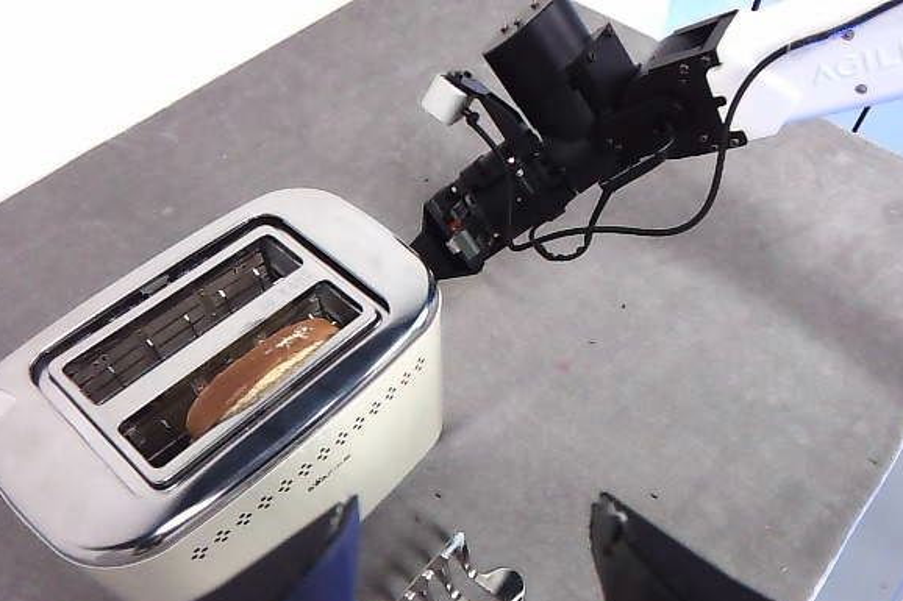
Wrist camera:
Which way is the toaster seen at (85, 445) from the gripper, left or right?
Left, judging by the image.
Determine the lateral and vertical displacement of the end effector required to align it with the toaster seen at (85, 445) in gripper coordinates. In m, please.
Shift 0.199 meters left and 0.088 meters down.
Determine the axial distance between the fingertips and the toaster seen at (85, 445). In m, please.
0.220 meters in the pointing direction.
